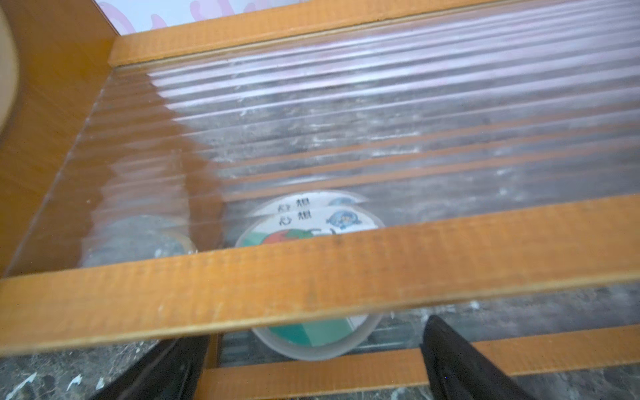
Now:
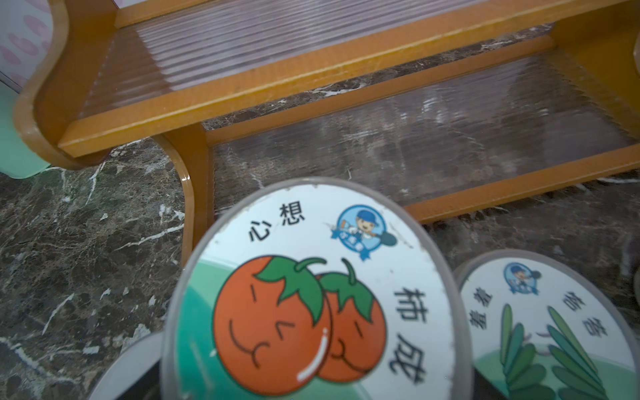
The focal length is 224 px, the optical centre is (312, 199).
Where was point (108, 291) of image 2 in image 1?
[80, 376]
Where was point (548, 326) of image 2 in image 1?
out of view
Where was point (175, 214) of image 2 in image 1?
hidden
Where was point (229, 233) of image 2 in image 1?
moved
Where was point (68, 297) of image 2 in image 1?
[30, 375]
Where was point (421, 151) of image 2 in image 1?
hidden
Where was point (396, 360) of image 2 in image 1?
moved
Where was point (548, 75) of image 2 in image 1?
out of view
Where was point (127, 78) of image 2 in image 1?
[109, 180]
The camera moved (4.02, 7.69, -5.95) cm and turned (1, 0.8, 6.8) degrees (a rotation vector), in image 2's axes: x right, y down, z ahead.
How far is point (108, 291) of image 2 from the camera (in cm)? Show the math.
Same point in image 1: (80, 376)
Lens distortion: small, but non-square pixels can throw off triangulation
Depth: about 25.1 cm
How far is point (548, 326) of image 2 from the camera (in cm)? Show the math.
Same point in image 1: out of view, so can't triangulate
Depth: about 11.4 cm
